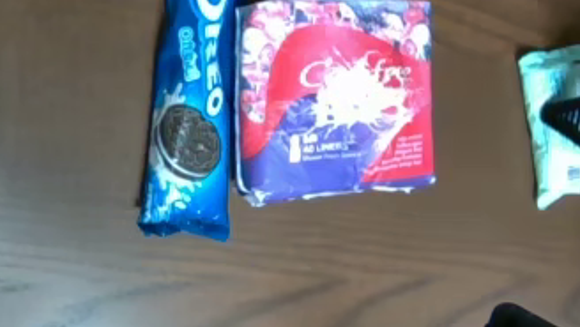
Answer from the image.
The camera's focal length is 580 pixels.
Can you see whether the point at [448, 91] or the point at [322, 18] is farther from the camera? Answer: the point at [448, 91]
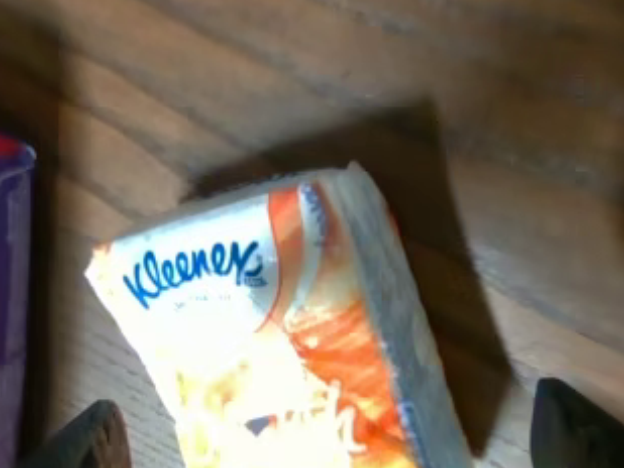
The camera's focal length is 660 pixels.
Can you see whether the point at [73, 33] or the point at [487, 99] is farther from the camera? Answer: the point at [73, 33]
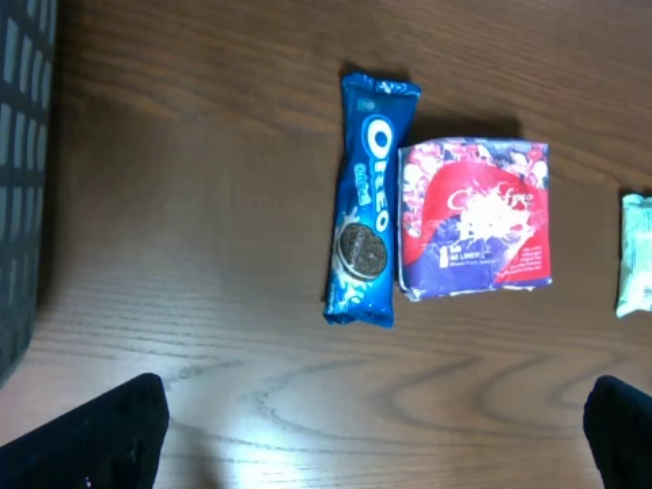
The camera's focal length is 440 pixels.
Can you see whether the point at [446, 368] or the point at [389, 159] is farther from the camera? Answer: the point at [446, 368]
